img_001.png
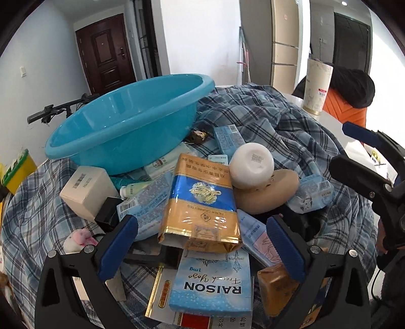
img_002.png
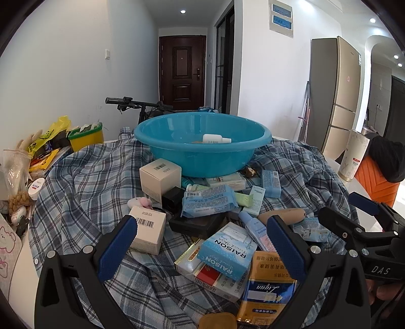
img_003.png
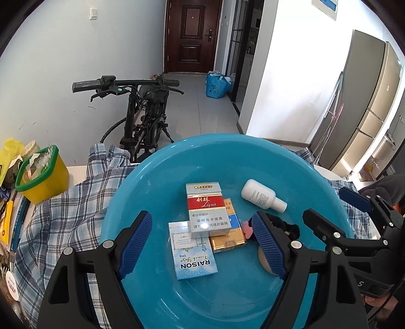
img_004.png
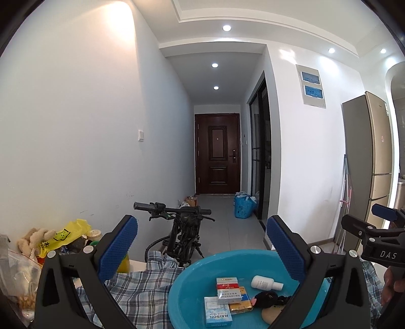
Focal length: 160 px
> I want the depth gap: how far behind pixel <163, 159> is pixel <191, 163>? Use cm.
188.1
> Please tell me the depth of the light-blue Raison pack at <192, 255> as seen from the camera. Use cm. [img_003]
19.0
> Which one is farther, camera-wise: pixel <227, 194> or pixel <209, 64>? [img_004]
pixel <227, 194>
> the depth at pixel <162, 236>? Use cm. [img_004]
167.4
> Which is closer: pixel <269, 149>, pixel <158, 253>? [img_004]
pixel <158, 253>
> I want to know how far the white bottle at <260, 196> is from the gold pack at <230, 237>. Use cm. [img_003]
9.0
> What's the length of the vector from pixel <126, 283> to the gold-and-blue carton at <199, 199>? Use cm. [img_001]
13.2
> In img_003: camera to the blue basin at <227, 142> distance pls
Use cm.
25.6
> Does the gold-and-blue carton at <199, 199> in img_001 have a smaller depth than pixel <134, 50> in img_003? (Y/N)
Y.
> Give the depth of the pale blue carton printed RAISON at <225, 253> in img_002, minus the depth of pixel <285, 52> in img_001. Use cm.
-100.0
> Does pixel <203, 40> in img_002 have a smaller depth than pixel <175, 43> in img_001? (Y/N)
N.
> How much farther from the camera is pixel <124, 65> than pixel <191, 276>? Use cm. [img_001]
270.1
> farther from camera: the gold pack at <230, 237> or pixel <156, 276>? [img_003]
gold pack at <230, 237>
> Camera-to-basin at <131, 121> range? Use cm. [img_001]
13.6
